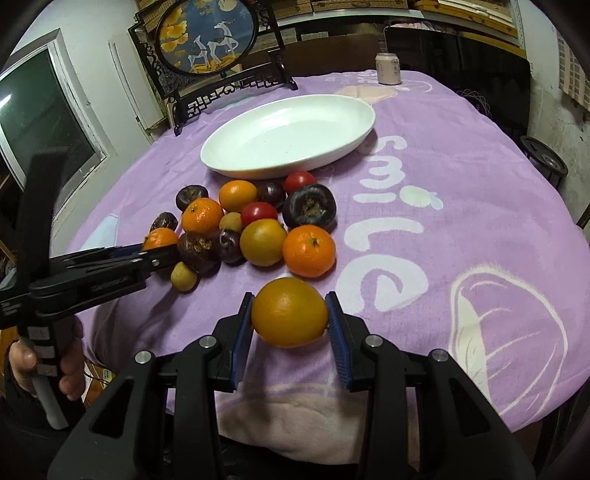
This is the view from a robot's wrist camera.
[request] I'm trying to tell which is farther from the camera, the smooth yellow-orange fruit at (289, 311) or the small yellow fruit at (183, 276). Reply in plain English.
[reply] In terms of distance to the camera, between the smooth yellow-orange fruit at (289, 311) and the small yellow fruit at (183, 276) the larger belongs to the small yellow fruit.
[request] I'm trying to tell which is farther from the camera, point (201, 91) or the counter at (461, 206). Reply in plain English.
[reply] In terms of distance to the camera, between point (201, 91) and the counter at (461, 206) the larger belongs to point (201, 91).
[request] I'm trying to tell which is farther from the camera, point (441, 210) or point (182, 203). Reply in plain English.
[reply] In terms of distance to the camera, between point (441, 210) and point (182, 203) the larger belongs to point (182, 203).
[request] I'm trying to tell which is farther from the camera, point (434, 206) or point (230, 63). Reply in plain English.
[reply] In terms of distance to the camera, between point (434, 206) and point (230, 63) the larger belongs to point (230, 63).
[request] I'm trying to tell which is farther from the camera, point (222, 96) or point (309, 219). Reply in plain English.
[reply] In terms of distance to the camera, between point (222, 96) and point (309, 219) the larger belongs to point (222, 96).
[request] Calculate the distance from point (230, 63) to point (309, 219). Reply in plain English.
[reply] The distance of point (230, 63) from point (309, 219) is about 24.8 inches.
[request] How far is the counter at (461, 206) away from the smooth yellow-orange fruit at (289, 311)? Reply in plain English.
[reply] In the real scene, the counter at (461, 206) and the smooth yellow-orange fruit at (289, 311) are separated by 7.1 inches, point to point.
